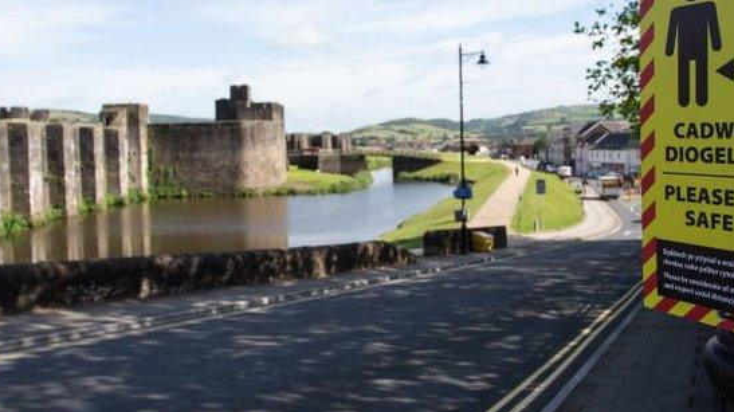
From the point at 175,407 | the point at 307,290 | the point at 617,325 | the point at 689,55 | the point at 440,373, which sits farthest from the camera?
the point at 307,290

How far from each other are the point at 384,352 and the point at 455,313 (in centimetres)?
314

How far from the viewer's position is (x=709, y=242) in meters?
2.01

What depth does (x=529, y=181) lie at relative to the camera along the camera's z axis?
65575 millimetres

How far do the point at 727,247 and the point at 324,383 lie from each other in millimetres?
6300

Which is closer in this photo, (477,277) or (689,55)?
(689,55)

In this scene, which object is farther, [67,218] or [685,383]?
[67,218]

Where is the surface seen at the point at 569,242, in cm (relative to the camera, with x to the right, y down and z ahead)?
(968, 169, 3313)

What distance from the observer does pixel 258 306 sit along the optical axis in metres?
13.0

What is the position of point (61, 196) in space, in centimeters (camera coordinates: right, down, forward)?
(-1851, -64, 4259)

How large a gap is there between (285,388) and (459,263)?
607 inches

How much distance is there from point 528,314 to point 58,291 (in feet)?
25.9

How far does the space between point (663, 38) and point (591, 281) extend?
15319 millimetres

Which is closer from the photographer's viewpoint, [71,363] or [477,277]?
[71,363]

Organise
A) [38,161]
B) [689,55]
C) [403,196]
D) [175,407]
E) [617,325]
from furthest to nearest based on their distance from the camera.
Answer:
1. [403,196]
2. [38,161]
3. [617,325]
4. [175,407]
5. [689,55]

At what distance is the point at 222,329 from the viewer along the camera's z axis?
10.7 m

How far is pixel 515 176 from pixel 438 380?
6989 cm

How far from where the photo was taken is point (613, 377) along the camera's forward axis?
793 cm

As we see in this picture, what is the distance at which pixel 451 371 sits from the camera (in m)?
8.43

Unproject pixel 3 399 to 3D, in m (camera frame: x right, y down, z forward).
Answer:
(-3.58, 1.88, 7.13)

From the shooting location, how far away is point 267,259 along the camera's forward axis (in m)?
16.1

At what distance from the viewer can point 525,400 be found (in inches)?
292

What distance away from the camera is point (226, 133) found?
55490 mm
